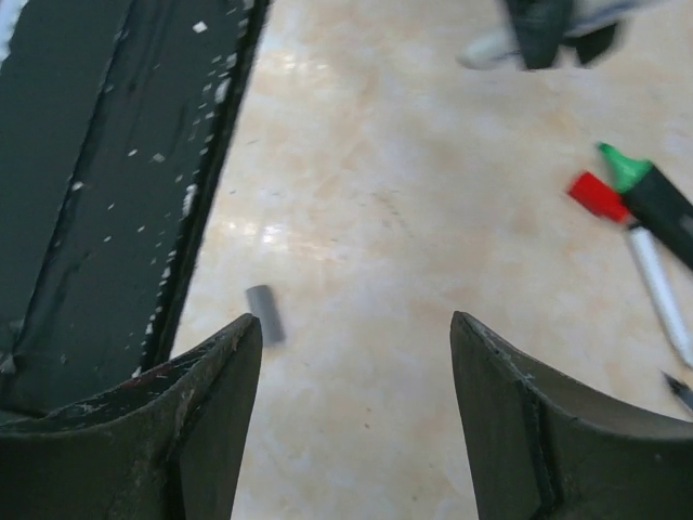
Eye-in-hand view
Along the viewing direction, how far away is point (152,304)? 0.246 m
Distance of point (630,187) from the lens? 0.243 m
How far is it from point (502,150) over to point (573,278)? 0.082 m
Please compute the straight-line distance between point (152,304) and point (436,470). 0.170 m
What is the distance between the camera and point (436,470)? 0.238 m
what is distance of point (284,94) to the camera 0.264 m
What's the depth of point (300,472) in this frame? 0.238 m
